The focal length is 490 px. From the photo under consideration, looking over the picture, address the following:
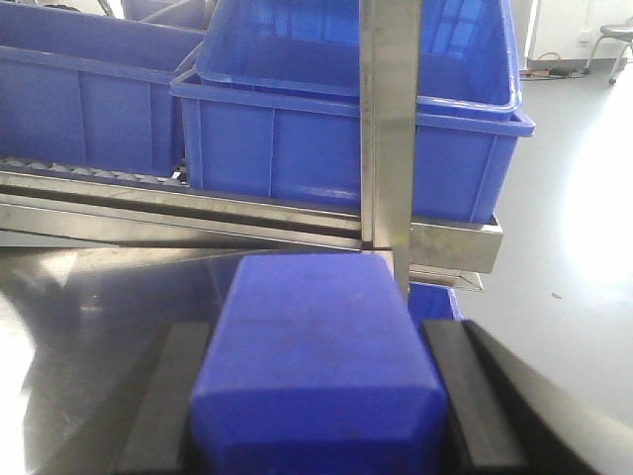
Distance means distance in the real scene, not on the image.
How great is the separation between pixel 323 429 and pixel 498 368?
0.034 meters

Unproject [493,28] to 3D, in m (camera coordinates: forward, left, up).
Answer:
(0.765, -0.274, 0.298)

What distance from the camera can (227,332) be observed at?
0.308ft

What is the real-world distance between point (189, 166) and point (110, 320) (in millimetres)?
250

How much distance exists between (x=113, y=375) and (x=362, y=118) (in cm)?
37.6

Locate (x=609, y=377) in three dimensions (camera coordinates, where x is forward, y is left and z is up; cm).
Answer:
(136.9, -81.5, -43.6)

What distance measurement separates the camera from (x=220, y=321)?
0.099 m

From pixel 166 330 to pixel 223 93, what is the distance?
0.567 meters

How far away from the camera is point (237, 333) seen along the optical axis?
9.3 cm

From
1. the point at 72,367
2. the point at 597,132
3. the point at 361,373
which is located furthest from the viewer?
the point at 597,132

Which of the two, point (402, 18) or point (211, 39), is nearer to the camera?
point (402, 18)

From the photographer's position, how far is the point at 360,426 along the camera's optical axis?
78 millimetres

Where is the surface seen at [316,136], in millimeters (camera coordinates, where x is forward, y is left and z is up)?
(658, -2, 114)

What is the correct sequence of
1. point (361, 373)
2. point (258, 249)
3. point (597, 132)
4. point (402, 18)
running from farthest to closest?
1. point (597, 132)
2. point (258, 249)
3. point (402, 18)
4. point (361, 373)

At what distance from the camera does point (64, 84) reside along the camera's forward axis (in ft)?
2.284

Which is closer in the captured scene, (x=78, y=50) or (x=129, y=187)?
(x=129, y=187)

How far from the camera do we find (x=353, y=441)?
77 mm

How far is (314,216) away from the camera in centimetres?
67.7

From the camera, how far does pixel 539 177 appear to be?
2567 mm

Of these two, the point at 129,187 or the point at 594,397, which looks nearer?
the point at 129,187

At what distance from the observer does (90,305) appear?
0.558 m

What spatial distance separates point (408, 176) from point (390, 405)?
1.740ft

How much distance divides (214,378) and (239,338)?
0.012m
